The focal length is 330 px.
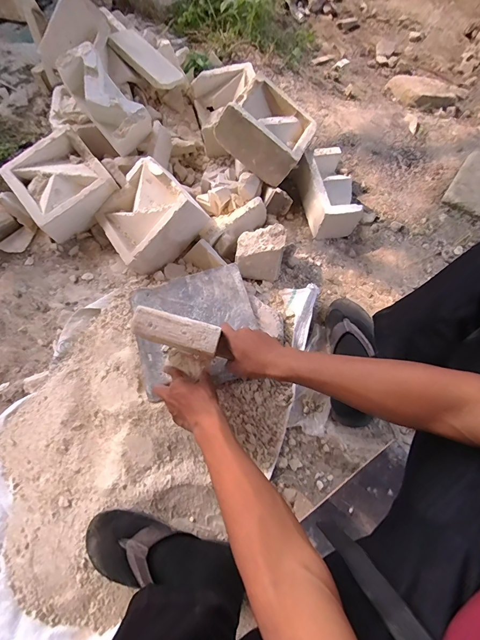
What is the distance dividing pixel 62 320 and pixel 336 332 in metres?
0.591

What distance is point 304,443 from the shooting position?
0.677 metres

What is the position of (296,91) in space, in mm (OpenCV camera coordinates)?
(174, -706, 1034)

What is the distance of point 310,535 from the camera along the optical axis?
0.501 meters

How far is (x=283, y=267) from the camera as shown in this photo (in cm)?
82.7

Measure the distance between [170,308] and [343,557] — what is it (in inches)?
20.05

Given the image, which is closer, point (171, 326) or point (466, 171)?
point (171, 326)

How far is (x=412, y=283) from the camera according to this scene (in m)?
0.810

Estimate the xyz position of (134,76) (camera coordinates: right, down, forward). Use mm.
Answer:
(-294, -679, 932)

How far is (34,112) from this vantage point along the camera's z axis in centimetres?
102.8

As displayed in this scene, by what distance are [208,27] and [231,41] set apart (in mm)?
94

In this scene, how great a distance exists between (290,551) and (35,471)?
1.748 ft

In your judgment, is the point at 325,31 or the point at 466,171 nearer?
the point at 466,171

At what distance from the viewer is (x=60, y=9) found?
0.842 meters

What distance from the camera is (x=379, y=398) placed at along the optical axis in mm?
399

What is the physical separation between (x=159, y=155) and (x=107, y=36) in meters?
0.359

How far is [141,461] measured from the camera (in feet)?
1.956

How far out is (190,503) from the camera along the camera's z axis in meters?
0.595

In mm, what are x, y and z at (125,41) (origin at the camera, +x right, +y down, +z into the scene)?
(-309, -751, 900)

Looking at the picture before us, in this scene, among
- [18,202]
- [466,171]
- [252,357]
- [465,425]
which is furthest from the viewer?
[466,171]

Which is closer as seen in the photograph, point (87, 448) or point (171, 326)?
point (171, 326)

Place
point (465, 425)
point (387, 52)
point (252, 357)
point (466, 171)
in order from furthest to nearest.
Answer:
point (387, 52)
point (466, 171)
point (252, 357)
point (465, 425)

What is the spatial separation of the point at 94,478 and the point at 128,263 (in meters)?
0.432
